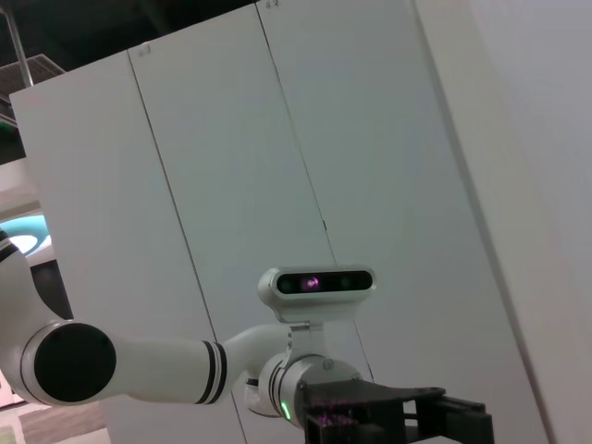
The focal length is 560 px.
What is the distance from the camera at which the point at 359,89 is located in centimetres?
140.2

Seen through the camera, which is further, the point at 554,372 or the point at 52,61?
the point at 52,61

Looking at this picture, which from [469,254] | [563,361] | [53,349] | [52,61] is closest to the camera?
[53,349]

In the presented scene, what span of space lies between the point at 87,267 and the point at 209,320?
1.159 ft

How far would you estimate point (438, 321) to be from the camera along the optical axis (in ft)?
4.438

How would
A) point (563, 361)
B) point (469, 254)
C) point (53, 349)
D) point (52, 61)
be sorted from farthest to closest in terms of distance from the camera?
1. point (52, 61)
2. point (469, 254)
3. point (563, 361)
4. point (53, 349)

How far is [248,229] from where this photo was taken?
1430mm

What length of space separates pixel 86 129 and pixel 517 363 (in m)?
1.227

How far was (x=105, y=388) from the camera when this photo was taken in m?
0.428

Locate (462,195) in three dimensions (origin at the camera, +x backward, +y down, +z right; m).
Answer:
(-1.353, -0.068, 0.387)

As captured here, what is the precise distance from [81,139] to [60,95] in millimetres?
132

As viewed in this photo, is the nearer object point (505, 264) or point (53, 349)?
point (53, 349)

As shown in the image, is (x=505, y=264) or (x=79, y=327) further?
(x=505, y=264)

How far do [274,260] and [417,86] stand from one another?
1.832 ft

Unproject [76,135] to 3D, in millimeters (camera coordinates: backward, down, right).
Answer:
(-1493, -234, -597)

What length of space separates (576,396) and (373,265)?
0.520 metres

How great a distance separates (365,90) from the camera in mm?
1400

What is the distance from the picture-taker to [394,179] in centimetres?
138.0

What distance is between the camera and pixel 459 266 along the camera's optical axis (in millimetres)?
1347

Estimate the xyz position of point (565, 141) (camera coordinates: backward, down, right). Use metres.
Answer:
(-0.788, -0.115, 0.367)

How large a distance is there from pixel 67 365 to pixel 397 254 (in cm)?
104.4

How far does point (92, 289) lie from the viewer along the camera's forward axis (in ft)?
4.830

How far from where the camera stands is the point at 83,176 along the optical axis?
1.487 metres
